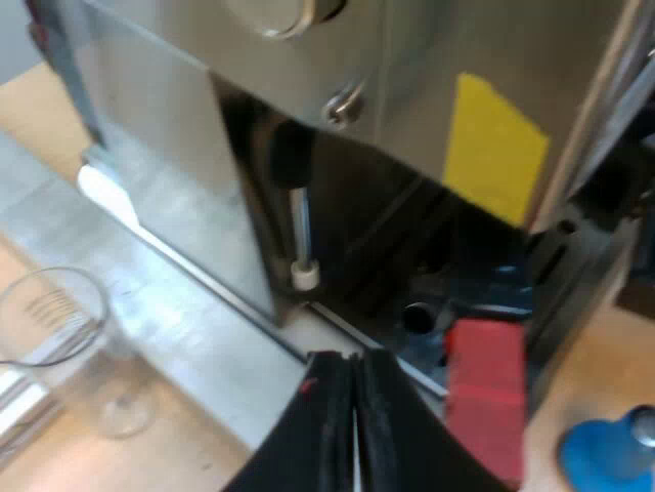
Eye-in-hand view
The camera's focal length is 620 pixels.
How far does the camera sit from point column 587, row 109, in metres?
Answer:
0.138 m
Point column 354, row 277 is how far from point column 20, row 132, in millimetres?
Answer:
290 mm
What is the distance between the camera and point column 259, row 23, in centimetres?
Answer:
17.3 cm
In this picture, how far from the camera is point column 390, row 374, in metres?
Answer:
0.104 m
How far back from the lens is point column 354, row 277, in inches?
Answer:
14.0 in
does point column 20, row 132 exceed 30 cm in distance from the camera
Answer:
yes
